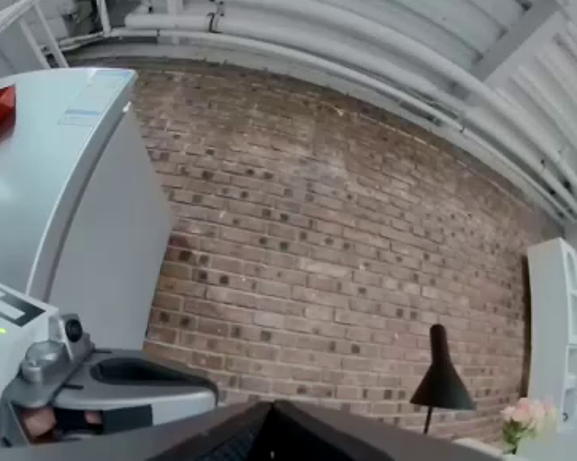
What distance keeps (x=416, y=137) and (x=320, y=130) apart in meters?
0.69

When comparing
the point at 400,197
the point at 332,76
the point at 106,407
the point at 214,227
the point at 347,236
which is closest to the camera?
the point at 106,407

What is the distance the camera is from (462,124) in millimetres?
1407

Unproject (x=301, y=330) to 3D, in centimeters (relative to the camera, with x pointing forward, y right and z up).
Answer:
(83.1, 5.3, -36.7)

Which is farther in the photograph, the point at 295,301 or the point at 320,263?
the point at 320,263

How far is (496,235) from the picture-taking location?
134.3cm

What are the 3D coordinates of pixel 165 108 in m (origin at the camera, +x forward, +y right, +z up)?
(1.085, -0.598, 0.630)

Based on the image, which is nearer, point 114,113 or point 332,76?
point 114,113

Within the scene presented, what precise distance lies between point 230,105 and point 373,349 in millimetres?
1319

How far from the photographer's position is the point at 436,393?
373mm

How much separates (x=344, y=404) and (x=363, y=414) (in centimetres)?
10.2

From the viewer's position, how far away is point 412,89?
52.51 inches

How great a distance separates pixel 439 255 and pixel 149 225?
128.0 cm

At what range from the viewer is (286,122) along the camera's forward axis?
3.915ft

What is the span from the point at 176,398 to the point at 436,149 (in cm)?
183.2

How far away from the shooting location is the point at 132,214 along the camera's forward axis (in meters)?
0.48

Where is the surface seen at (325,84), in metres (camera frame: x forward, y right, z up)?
(1.410, 0.231, 0.906)

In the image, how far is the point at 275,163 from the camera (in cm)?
107.7

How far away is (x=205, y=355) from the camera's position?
2.361ft

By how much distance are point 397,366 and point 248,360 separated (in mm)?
629

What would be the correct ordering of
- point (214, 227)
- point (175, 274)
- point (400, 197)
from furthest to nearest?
point (400, 197) → point (214, 227) → point (175, 274)

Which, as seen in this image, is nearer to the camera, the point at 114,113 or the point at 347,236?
the point at 114,113

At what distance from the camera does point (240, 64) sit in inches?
52.19
